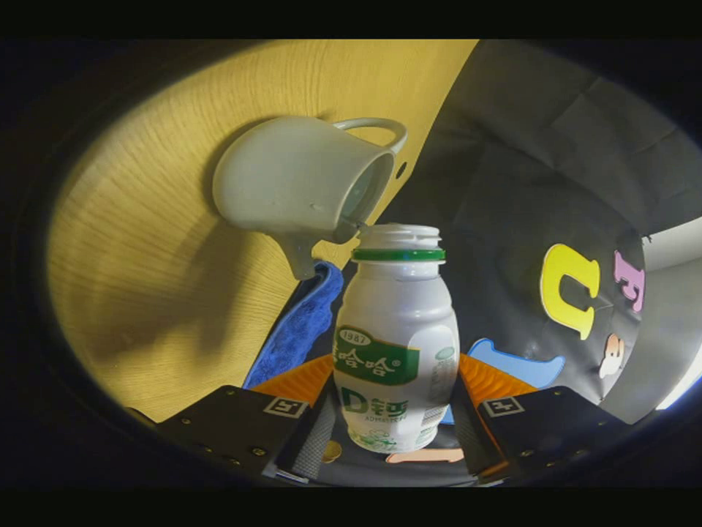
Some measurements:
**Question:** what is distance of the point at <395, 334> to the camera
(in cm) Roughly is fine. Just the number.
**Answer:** 8

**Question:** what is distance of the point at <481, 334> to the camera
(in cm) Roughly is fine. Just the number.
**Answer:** 43

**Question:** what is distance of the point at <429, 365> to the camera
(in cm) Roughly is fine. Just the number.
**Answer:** 8

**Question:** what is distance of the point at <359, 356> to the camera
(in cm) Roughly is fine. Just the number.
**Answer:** 8

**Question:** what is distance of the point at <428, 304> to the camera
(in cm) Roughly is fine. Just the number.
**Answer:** 8

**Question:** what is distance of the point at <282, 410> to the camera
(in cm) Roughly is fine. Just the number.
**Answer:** 6

